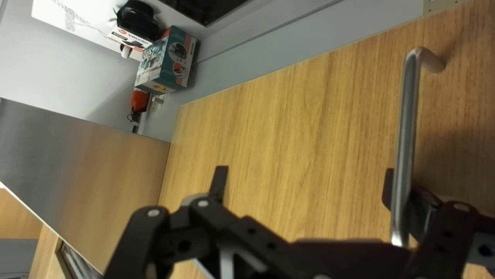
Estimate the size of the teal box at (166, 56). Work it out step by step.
True size ≈ 33.6 cm
Edge pixels: (158, 94), (174, 26)
Size in the image = √((174 − 158)² + (94 − 26)²) = 70 px
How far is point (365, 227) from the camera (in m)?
0.20
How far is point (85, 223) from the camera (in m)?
0.41
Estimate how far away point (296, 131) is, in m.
0.27
